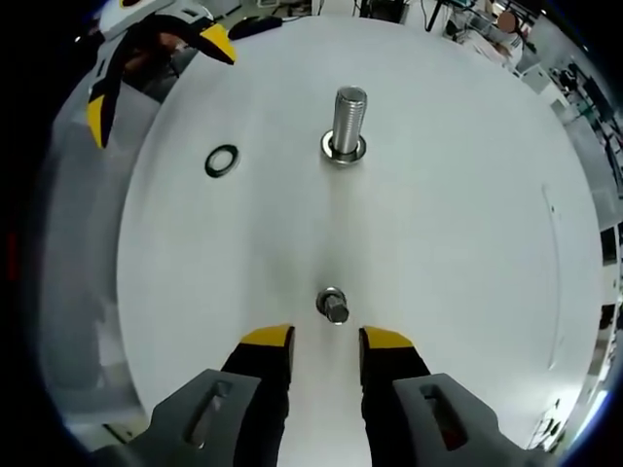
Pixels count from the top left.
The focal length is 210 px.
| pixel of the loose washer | <222, 160> |
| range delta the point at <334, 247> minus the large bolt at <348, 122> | 31 millimeters. |
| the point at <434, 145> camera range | 165 millimeters. |
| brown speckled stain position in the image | Brown speckled stain not found. |
